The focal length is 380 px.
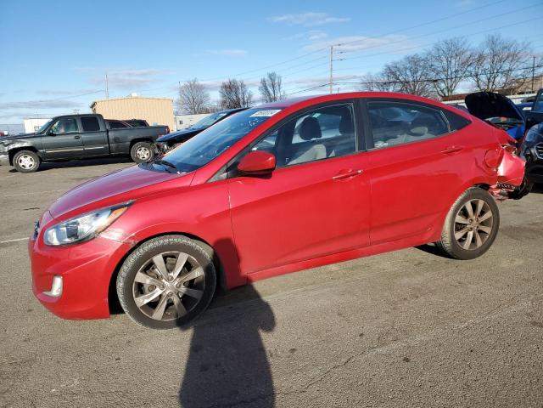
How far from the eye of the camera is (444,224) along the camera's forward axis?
3.67 metres

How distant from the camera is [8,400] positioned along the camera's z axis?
2.17 m

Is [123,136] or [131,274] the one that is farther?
[123,136]

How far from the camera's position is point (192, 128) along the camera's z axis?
11.4m

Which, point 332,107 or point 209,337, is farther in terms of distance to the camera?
point 332,107

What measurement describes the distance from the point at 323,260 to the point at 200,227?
3.62 feet

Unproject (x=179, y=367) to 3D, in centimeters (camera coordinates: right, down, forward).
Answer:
(-59, 105, 242)

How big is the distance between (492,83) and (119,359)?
6958 centimetres

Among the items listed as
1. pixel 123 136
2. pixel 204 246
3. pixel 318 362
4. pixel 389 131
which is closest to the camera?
pixel 318 362

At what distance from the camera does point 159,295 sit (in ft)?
9.16

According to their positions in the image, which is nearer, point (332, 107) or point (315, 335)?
point (315, 335)

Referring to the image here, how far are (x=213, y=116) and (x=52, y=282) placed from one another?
33.6 feet

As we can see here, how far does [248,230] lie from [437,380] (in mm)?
1576

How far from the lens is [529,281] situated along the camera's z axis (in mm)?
3342

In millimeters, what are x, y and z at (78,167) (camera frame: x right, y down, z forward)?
(-7308, -1365, 14219)

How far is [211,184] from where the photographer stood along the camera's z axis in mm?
2832

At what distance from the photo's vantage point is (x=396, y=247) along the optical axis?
3.51 metres

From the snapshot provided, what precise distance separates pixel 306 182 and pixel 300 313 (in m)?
1.04

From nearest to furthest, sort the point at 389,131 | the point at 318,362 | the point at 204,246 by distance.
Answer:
the point at 318,362 < the point at 204,246 < the point at 389,131

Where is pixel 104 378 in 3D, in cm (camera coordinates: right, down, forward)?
(-104, 109, 235)

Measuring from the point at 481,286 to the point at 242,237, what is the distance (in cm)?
216

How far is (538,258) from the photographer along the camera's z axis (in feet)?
12.6

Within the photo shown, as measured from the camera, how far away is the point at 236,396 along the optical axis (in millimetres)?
2146
